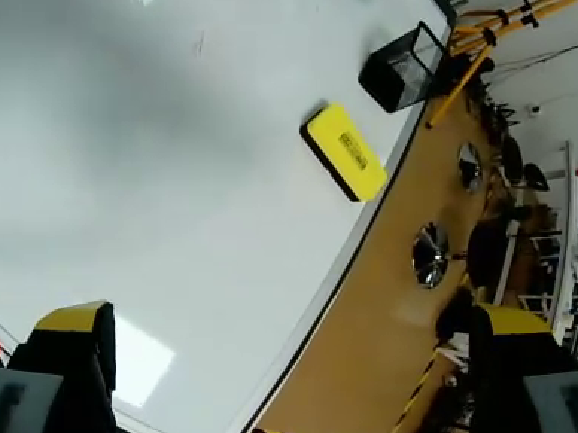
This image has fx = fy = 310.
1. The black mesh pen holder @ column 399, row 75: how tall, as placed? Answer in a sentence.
It stands 9.7 centimeters high.
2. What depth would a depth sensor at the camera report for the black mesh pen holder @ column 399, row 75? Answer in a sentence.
It's 37.0 centimeters away.
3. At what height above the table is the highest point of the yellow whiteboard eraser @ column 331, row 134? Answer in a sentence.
Its top is 2.8 centimeters up.
